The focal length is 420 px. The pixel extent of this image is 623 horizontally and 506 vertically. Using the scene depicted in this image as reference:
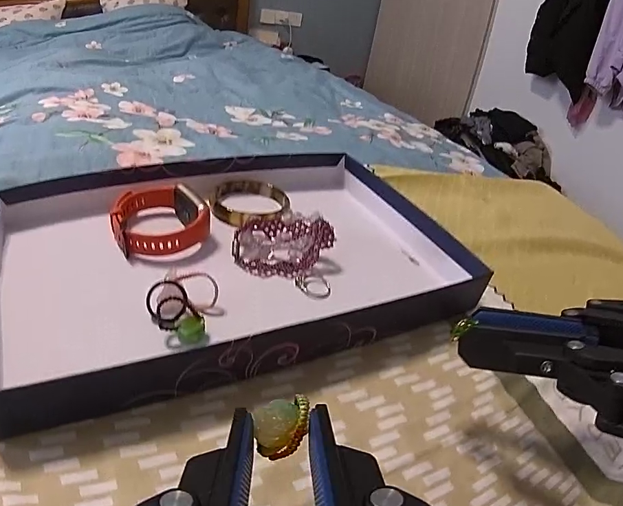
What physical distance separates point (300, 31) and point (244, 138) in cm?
201.8

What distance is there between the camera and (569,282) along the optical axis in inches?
13.59

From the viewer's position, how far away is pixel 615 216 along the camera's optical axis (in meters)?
1.358

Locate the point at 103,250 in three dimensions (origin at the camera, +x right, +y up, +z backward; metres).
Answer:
(-0.134, 0.005, -0.252)

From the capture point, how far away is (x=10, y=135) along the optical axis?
1.594ft

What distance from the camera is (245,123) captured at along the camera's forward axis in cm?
83.4

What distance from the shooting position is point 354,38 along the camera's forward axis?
2493mm

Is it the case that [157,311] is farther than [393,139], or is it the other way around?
[393,139]

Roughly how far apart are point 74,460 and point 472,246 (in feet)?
1.093

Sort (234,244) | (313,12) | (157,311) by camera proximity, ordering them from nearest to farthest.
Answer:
(157,311), (234,244), (313,12)

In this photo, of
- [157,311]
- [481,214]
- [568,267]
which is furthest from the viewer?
[481,214]

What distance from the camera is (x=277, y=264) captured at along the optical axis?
0.270 m

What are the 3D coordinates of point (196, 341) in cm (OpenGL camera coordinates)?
(-5.8, -4.4, -20.4)

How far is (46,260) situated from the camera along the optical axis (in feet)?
0.764

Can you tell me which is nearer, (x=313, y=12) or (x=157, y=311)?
(x=157, y=311)

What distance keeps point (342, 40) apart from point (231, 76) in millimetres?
1655

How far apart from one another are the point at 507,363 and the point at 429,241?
0.168 metres

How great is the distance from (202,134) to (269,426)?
0.597 metres

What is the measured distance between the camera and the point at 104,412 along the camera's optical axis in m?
0.157

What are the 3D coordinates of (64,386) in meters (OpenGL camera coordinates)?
(-0.095, -0.049, -0.137)

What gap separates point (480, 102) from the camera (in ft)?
6.256

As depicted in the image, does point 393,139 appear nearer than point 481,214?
No

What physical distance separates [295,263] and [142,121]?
48.8 centimetres
